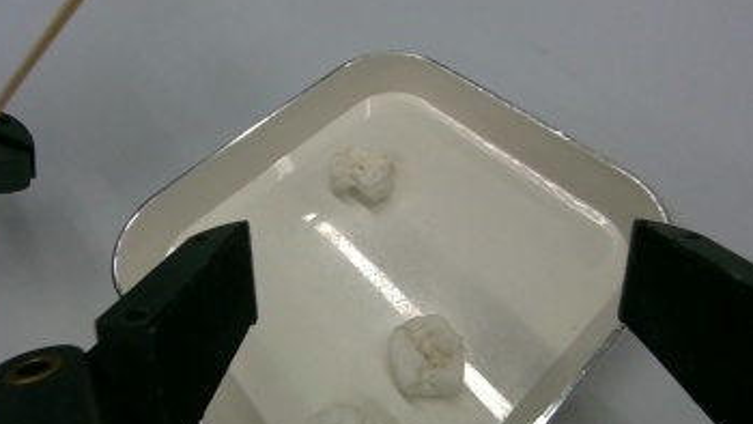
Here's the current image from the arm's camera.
Q: Does the crumbly white ball at pixel (424, 341) surpass 0.04m in width? True or false?
A: False
Q: Checking: how far is the crumbly white ball at pixel (424, 341) from my camera right now?
A: The depth is 0.139m.
Q: Give me the depth of the white tray.
A: I'd estimate 0.164m.
Q: Between the crumbly white ball at pixel (424, 341) and the white tray at pixel (489, 248), what's the distance?
A: Straight line: 0.043m.
